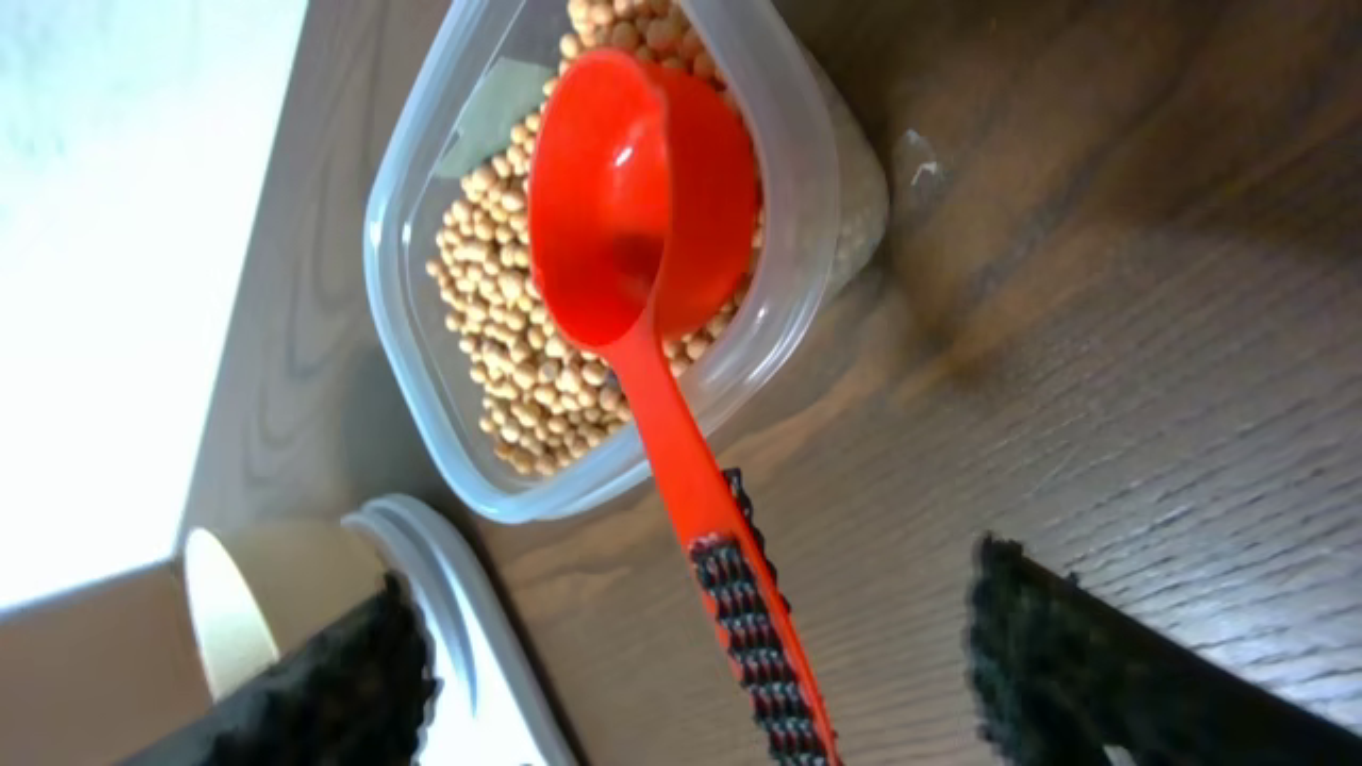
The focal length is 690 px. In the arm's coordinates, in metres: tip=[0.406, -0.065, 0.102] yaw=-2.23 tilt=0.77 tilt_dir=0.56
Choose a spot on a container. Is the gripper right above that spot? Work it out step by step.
Container: pixel (490, 67)
Where the gripper would land: (974, 456)
Error right in the picture ≈ -0.107 m
Error up in the picture ≈ 0.099 m
Picture right, in the arm's axes = (cos(yaw), sin(yaw)) = (cos(-2.23), sin(-2.23)) = (-0.612, -0.790)
Picture up, in the arm's axes = (-sin(yaw), cos(yaw)) = (0.790, -0.612)
Move = error right × picture right + error up × picture up = -0.107 × (-0.612, -0.790) + 0.099 × (0.790, -0.612) = (0.144, 0.024) m
New position = tip + move = (0.406, -0.065) + (0.144, 0.024) = (0.550, -0.041) m
Distance to move = √(0.144² + 0.024²) = 0.146 m
Lined up (within 0.02 m)? 0.146 ≥ 0.02, so no
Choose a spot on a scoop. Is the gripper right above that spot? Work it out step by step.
Scoop: pixel (641, 169)
Where the gripper would land: (974, 456)
Error right in the picture ≈ -0.066 m
Error up in the picture ≈ 0.072 m
Picture right, in the arm's axes = (cos(yaw), sin(yaw)) = (cos(-2.23), sin(-2.23)) = (-0.612, -0.790)
Picture up, in the arm's axes = (-sin(yaw), cos(yaw)) = (0.790, -0.612)
Move = error right × picture right + error up × picture up = -0.066 × (-0.612, -0.790) + 0.072 × (0.790, -0.612) = (0.097, 0.008) m
New position = tip + move = (0.406, -0.065) + (0.097, 0.008) = (0.503, -0.057) m
Distance to move = √(0.097² + 0.008²) = 0.097 m
Lined up (within 0.02 m)? 0.097 ≥ 0.02, so no
